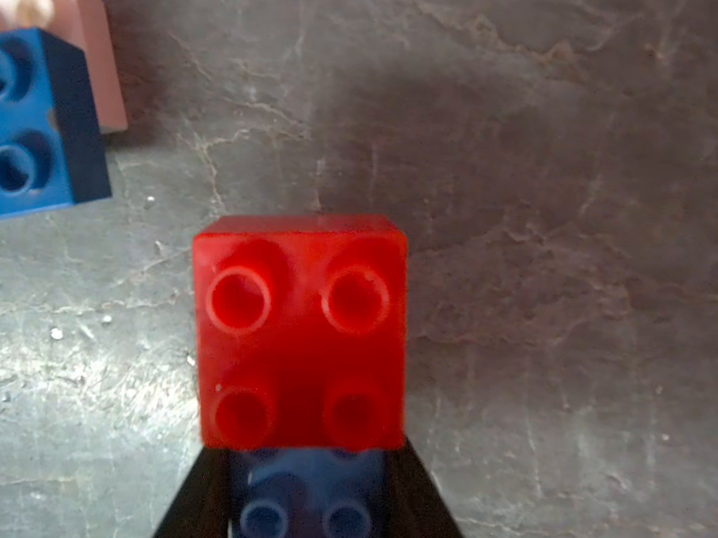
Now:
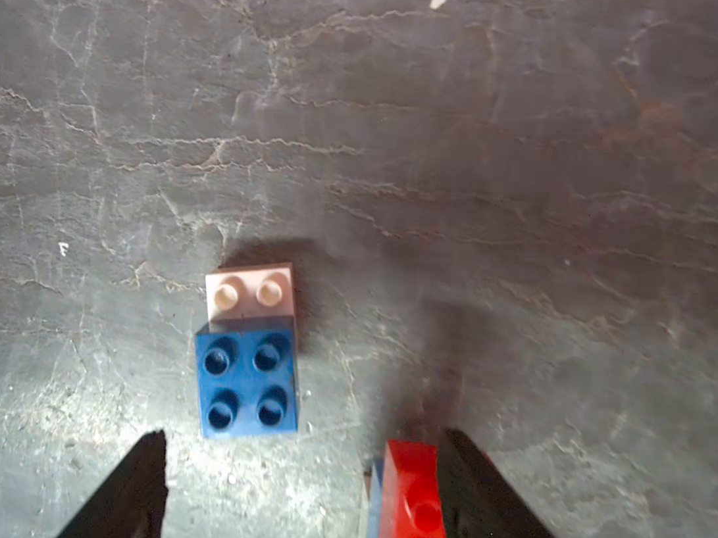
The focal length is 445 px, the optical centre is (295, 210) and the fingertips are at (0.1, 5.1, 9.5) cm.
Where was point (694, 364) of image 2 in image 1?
[691, 99]
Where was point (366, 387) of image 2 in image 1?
[236, 181]
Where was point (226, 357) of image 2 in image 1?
out of view
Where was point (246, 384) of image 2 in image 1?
out of view
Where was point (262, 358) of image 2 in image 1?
out of view
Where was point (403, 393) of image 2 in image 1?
[290, 184]
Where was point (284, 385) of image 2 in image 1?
[43, 129]
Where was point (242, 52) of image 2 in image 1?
out of view
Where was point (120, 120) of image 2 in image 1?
out of view
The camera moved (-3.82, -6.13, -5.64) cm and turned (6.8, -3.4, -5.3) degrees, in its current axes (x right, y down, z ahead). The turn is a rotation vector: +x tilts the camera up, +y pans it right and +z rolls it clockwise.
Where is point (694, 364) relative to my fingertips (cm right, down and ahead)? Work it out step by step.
Match in image 1: (691, 99)
Lens distortion: small, but non-square pixels can throw off triangulation
Depth by eye ~ 17.8 cm
Right of the camera ~ 16.0 cm
Down from the camera ~ 5.8 cm
Offset = (right, down, depth) - fingertips = (16.0, 5.8, 17.8) - (0.1, 5.1, 9.5) = (15.9, 0.7, 8.3) cm
Is that point where the fingertips would close? no
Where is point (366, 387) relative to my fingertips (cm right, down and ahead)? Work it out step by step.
Match in image 1: (236, 181)
Lens distortion: small, but non-square pixels can throw off triangulation
Depth by eye ~ 18.2 cm
Right of the camera ~ 2.9 cm
Down from the camera ~ 6.8 cm
Offset = (right, down, depth) - fingertips = (2.9, 6.8, 18.2) - (0.1, 5.1, 9.5) = (2.8, 1.7, 8.7) cm
Is that point where the fingertips would close? no
